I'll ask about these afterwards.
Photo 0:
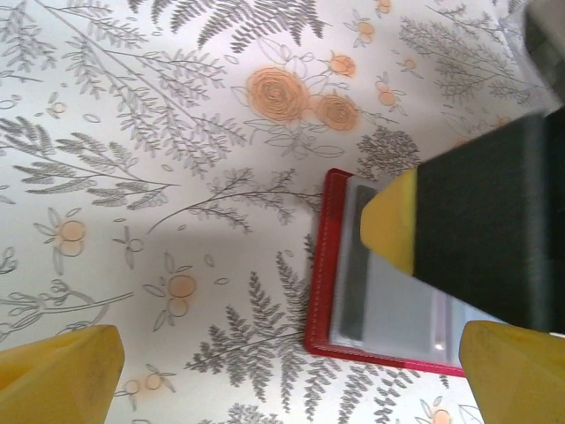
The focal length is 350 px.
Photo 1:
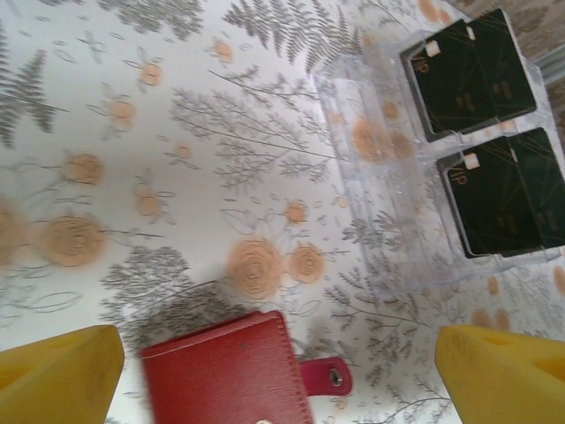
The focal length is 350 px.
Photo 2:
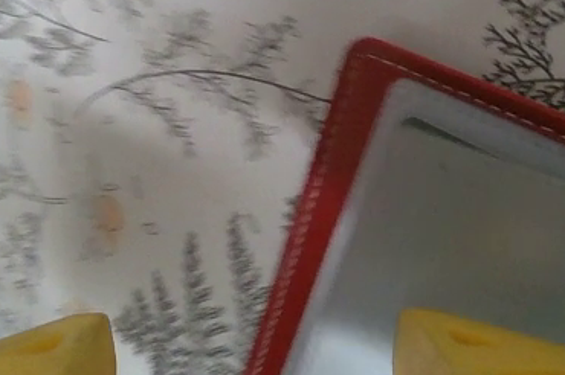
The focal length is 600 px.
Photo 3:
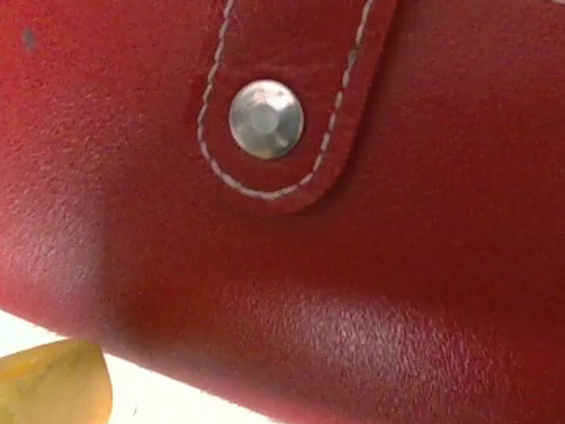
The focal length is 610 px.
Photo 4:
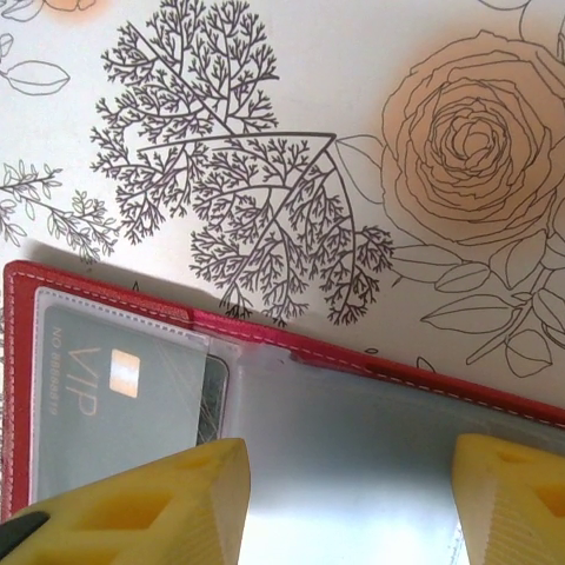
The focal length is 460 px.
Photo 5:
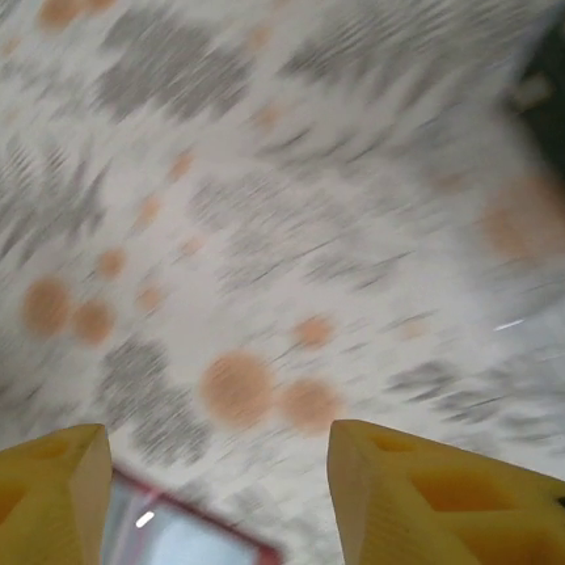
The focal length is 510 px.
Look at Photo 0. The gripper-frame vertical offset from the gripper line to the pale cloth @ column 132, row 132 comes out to 30 mm up.
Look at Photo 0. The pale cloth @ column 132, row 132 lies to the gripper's left.
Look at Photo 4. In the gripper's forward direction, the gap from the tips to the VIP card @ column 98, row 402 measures 26 mm.
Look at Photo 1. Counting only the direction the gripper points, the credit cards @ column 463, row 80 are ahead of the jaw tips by 223 mm.
